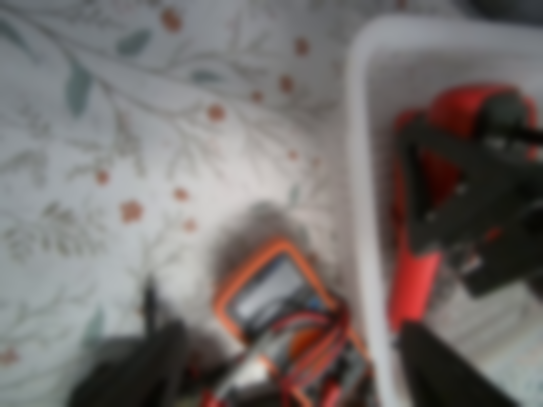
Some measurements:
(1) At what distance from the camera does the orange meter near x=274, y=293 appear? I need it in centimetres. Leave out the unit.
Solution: 19.2
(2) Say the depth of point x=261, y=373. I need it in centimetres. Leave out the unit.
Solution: 23.7
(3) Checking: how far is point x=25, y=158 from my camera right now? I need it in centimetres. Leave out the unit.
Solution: 17.6
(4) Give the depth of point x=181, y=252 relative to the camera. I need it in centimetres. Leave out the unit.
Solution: 20.8
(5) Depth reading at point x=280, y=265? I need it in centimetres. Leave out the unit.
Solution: 19.2
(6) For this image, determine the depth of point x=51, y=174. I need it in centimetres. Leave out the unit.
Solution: 18.0
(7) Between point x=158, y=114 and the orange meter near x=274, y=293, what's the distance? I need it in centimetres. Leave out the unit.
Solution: 16.8
